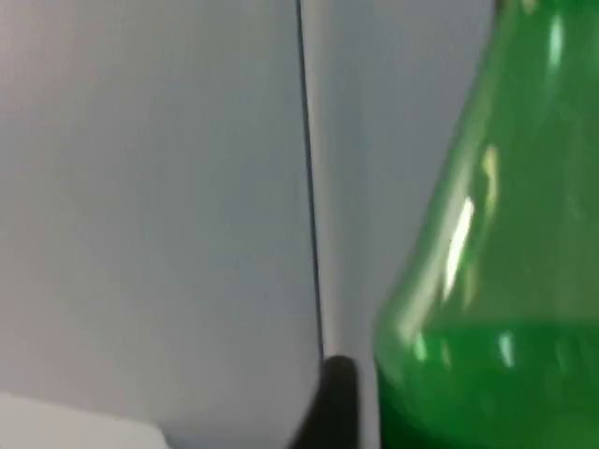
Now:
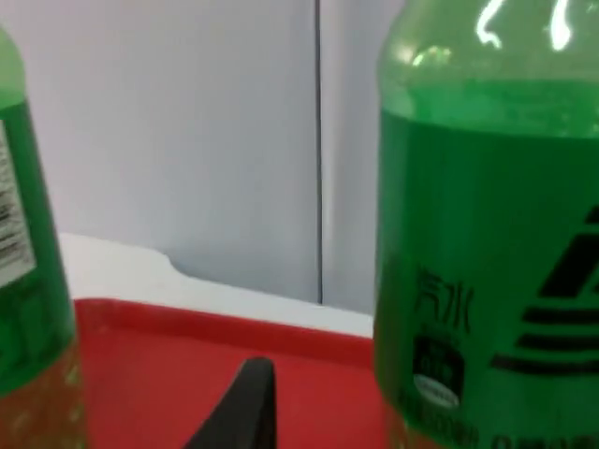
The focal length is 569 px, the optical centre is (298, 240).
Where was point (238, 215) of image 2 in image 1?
[234, 392]
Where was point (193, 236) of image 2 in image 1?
[187, 414]
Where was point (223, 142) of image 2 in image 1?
[218, 316]
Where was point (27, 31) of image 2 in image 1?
[27, 211]
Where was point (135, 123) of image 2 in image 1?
[129, 297]
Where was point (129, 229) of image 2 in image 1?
[120, 407]
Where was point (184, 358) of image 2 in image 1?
out of view
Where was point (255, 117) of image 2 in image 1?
[250, 291]
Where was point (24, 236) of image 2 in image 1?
out of view
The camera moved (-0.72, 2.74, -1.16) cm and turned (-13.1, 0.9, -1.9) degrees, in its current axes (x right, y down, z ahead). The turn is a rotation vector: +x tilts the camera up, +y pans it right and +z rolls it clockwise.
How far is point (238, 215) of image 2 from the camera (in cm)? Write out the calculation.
In image 1: (234, 392)
Lens distortion: small
Without the rotation = (234, 392) rotated by (13.1, -0.9, 1.9) degrees = (224, 256)
Shift in y = 256 − 215 = 41 px
Pixels from centre = 256 − 240 = 16 px
Depth = (focal length × move down − pixels from centre × move ahead) / shift = (569 × 2.74 − 16 × (-1.16)) / 41 = (1559.06 − (-18.56)) / 41 = 1577.62 / 41 = 38.5 cm
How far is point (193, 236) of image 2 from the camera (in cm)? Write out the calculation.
In image 1: (187, 414)
Lens distortion: small
Without the rotation = (187, 414) rotated by (13.1, -0.9, 1.9) degrees = (179, 275)
Shift in y = 275 − 236 = 39 px
Pixels from centre = 275 − 240 = 35 px
Depth = (focal length × move down − pixels from centre × move ahead) / shift = (569 × 2.74 − 35 × (-1.16)) / 39 = (1559.06 − (-40.6)) / 39 = 1599.66 / 39 = 41.0 cm
